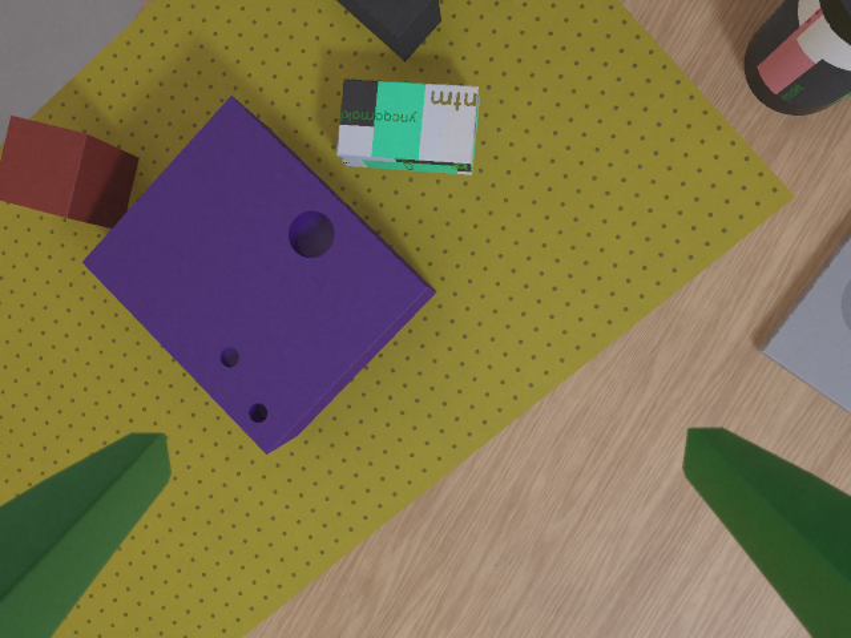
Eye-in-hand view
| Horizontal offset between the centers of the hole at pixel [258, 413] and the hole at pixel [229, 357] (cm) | 4 |
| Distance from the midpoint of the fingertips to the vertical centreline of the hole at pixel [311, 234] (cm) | 11 |
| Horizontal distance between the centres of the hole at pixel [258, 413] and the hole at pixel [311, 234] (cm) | 10 |
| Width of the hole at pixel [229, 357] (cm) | 1 |
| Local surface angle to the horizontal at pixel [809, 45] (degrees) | 90 |
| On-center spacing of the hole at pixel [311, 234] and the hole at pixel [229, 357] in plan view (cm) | 8 |
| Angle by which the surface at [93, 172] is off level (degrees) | 90 |
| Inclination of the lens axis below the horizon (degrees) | 84 |
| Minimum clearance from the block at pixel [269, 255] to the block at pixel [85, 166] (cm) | 3 |
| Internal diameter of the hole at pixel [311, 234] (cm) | 3 |
